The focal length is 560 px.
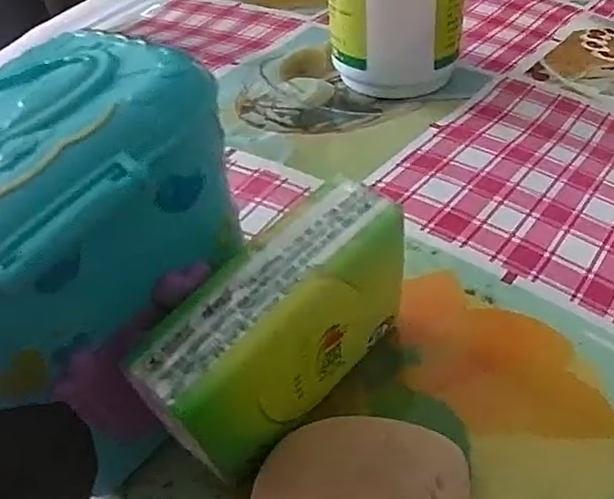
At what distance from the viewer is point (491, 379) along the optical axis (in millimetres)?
138

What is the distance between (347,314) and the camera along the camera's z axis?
12.0cm

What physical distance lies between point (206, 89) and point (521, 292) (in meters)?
0.107

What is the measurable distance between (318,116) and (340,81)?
3.4cm

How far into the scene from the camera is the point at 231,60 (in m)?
0.293

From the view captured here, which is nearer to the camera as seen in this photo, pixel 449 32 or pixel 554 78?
pixel 449 32

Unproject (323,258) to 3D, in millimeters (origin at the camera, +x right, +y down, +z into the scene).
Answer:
(3, 2, 112)

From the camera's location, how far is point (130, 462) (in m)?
0.130

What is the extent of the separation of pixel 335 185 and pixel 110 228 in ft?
0.173

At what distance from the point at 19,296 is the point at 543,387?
0.403 feet

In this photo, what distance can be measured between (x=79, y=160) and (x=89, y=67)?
0.027 m

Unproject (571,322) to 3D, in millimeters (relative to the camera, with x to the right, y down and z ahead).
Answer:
(75, 19, 147)

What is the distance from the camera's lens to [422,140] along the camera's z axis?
0.221m

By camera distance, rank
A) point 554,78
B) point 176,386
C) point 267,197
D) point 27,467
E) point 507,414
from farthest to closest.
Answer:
point 554,78 > point 267,197 > point 507,414 > point 176,386 > point 27,467

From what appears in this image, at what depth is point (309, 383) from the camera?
0.403 feet

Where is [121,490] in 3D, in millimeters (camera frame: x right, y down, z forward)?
(-51, 59, 133)

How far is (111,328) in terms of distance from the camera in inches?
4.00

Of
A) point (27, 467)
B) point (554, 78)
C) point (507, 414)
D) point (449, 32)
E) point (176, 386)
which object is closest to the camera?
point (27, 467)

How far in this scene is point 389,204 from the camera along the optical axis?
0.119m

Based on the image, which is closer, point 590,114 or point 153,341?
point 153,341

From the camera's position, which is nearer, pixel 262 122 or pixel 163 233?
pixel 163 233

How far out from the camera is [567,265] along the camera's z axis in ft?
0.535

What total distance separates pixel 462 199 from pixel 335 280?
0.312ft
